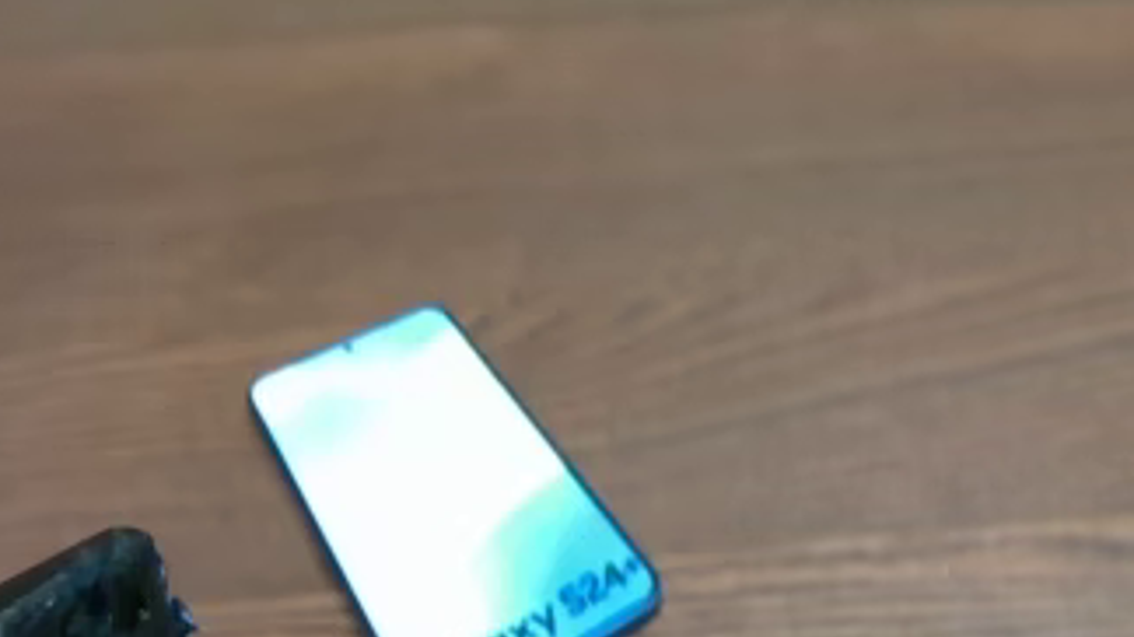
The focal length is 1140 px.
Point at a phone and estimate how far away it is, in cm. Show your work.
Pixel: (495, 572)
Edge pixels: (337, 567), (563, 455)
Apparent size = sqrt((563 - 337)**2 + (567 - 455)**2) = 252 px
Real size ~ 7.3 cm
Depth = focal length * real size / apparent size = 1140 * 7.3 / 252 = 33.0 cm
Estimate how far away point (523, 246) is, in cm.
46.8
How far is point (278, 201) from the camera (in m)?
0.498
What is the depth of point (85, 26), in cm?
61.4
